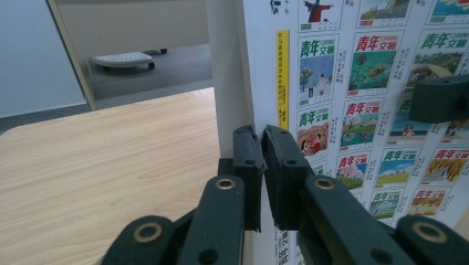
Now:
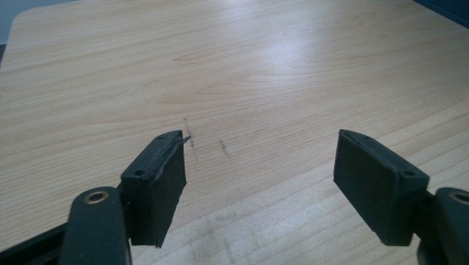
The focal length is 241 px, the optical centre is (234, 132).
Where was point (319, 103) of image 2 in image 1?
hidden
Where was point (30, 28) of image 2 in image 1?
[13, 147]
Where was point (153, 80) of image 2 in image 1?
[119, 198]
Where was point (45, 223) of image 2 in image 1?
out of view
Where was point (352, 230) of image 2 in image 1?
out of view
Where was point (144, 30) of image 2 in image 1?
[115, 148]
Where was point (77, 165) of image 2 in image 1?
out of view
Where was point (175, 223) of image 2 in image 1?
out of view
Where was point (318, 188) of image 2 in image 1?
out of view
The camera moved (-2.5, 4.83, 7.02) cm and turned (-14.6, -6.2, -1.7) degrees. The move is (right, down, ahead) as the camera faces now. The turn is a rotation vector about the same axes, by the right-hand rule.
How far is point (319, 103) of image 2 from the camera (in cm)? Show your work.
Same point in image 1: hidden, so can't triangulate
Depth: about 20.4 cm
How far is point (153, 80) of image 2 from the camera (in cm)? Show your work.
Same point in image 1: (119, 198)
Lens distortion: small
With the camera's turn undone = (119, 198) rotated by (14.6, 6.2, 1.7) degrees = (152, 131)
Shift in y = 131 - 80 = 51 px
Pixels from centre = 131 - 132 = -1 px
Depth = (focal length * move down - pixels from centre * move ahead) / shift = (241 * 4.83 - (-1) * 7.02) / 51 = (1164.03 - (-7.02)) / 51 = 1171.05 / 51 = 23.0 cm
